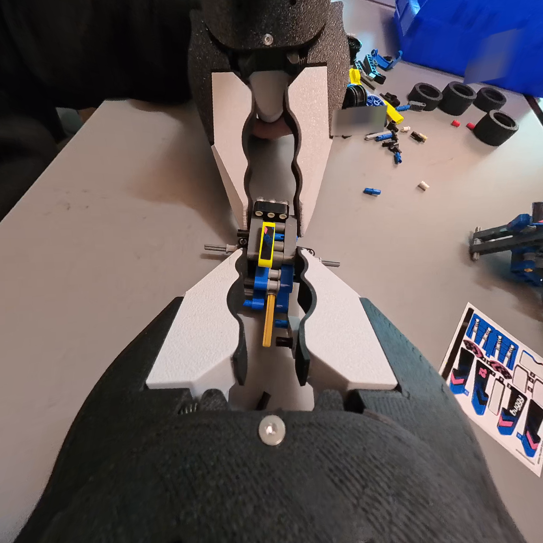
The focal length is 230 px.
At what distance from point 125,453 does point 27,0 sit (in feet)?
1.08

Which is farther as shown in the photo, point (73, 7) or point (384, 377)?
point (73, 7)

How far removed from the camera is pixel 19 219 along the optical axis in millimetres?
166

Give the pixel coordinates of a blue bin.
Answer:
(470, 38)

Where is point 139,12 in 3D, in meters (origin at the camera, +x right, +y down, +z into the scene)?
(-0.106, -0.209, 0.184)

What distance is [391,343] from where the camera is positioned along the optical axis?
74mm

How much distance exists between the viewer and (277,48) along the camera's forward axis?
134mm

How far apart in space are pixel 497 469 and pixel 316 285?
0.584ft

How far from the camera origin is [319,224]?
207mm

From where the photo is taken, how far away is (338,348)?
72mm

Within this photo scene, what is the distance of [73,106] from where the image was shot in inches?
9.54

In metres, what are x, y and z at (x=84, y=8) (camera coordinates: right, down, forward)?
(-0.150, -0.211, 0.183)

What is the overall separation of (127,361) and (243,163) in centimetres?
12.7

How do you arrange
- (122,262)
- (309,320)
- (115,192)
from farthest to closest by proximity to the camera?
(115,192) > (122,262) > (309,320)

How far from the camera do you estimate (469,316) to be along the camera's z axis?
19.0 centimetres

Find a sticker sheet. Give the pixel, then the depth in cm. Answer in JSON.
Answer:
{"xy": [499, 379], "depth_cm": 17.1}

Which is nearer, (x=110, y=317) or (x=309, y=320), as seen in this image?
(x=309, y=320)

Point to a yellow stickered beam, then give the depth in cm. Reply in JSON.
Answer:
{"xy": [266, 248], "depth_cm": 13.3}

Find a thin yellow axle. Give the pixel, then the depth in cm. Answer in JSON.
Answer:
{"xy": [269, 320], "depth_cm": 13.8}

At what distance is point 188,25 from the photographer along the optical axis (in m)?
0.19

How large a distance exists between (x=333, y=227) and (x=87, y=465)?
0.668 ft
